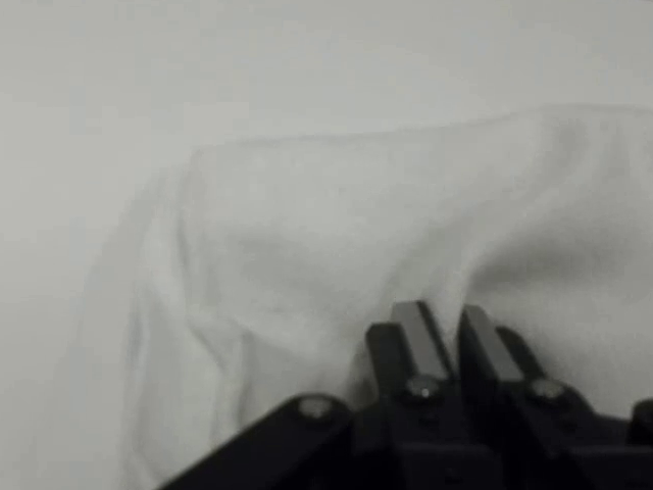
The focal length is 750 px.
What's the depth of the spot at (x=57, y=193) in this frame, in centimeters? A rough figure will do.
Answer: Estimated at 21 cm.
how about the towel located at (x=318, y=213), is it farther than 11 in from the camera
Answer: no
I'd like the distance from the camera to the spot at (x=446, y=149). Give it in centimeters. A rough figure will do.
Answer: That's 18 cm.
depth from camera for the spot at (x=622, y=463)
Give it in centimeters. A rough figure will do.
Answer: Roughly 10 cm.
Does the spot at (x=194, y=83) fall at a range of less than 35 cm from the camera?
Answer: yes
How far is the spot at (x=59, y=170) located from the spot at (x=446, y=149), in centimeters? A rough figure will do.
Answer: Close to 11 cm.
